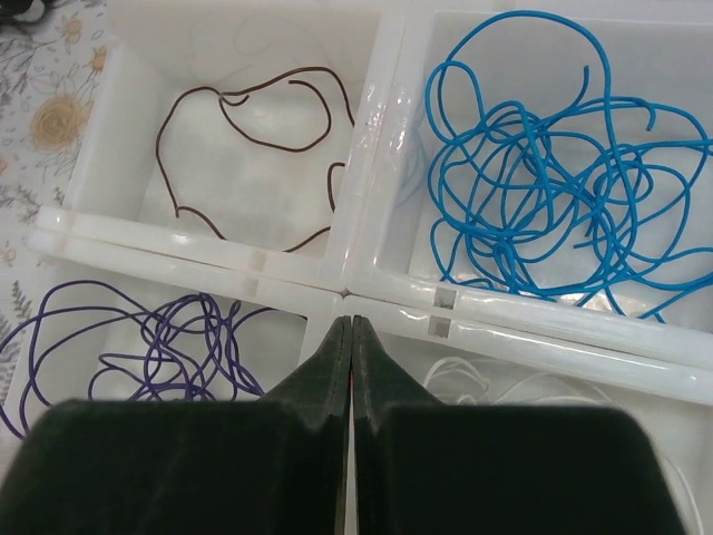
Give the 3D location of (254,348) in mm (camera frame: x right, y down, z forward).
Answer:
(-57, 42, 243)

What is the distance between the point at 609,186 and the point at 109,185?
26.1cm

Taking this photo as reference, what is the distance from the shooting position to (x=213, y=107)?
0.266 metres

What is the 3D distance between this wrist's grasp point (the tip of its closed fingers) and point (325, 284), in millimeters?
21

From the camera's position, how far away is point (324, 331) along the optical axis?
0.159 m

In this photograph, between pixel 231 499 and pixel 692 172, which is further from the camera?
pixel 692 172

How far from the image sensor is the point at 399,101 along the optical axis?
167mm

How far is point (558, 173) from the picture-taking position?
8.09 inches

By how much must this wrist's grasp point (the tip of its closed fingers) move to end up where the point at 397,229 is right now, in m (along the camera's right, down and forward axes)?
(0.018, -0.037, 0.028)

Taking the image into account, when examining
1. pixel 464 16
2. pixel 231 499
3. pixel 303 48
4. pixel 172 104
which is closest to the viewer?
pixel 231 499

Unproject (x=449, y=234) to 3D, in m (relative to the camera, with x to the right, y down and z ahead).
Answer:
(0.048, -0.020, 0.227)

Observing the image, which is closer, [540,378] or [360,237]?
[360,237]

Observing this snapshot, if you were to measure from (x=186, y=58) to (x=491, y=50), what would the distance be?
6.71 inches

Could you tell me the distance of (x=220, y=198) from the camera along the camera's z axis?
0.854 ft

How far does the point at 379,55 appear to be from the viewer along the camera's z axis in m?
0.172

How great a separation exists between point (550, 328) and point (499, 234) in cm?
7.4

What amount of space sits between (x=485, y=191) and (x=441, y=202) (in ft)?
0.079

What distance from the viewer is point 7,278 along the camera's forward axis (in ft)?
0.932

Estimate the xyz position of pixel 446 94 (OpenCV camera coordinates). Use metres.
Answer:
(0.042, -0.084, 0.205)

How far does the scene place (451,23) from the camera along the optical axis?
0.171m

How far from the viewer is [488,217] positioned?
0.726 feet

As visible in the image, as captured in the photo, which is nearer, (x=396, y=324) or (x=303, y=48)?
(x=396, y=324)

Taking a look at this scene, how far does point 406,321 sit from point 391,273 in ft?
0.058

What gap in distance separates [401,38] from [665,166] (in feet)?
0.471

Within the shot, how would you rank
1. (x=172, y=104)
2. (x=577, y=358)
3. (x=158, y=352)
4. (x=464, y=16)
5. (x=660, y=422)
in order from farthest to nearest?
1. (x=172, y=104)
2. (x=158, y=352)
3. (x=660, y=422)
4. (x=464, y=16)
5. (x=577, y=358)

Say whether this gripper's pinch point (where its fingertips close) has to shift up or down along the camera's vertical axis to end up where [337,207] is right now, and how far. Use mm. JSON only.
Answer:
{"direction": "up", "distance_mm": 43}

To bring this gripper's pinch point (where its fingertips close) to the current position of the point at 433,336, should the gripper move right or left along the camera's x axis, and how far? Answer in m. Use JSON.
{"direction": "right", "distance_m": 0.028}
